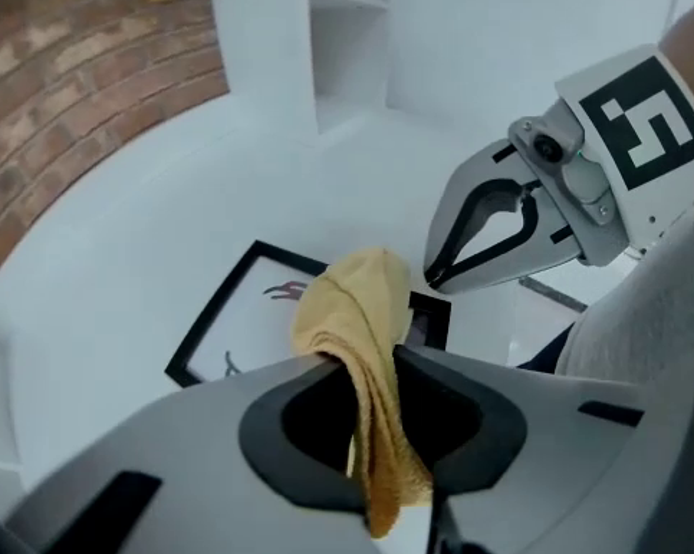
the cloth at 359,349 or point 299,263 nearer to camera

the cloth at 359,349

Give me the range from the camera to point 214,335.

The depth is 172 millimeters.

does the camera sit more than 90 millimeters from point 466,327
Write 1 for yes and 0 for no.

1

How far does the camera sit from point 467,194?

Close to 124 millimeters.

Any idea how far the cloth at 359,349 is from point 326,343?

Straight line: 16 millimeters.

